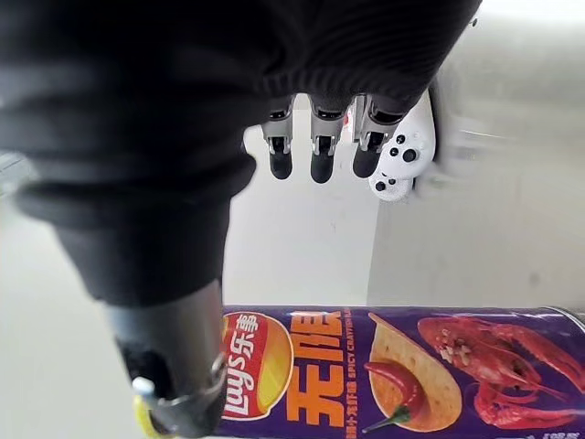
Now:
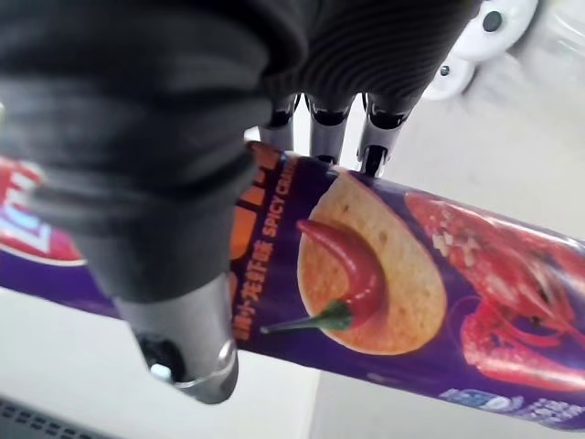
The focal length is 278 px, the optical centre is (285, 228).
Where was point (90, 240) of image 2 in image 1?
on the gripper
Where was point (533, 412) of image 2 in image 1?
out of view
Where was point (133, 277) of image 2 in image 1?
on the gripper
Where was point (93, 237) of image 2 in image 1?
on the gripper
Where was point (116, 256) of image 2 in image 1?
on the gripper
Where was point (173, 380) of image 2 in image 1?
on the gripper
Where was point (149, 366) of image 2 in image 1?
on the gripper
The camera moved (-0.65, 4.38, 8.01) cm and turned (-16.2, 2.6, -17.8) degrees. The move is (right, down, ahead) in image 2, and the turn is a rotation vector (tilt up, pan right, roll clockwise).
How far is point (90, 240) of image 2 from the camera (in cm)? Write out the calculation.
Same point in image 1: it moves with the camera, so can't triangulate
Depth ≈ 5.0 cm
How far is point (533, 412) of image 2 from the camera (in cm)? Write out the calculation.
Same point in image 1: out of view, so can't triangulate
Depth ≈ 9.5 cm
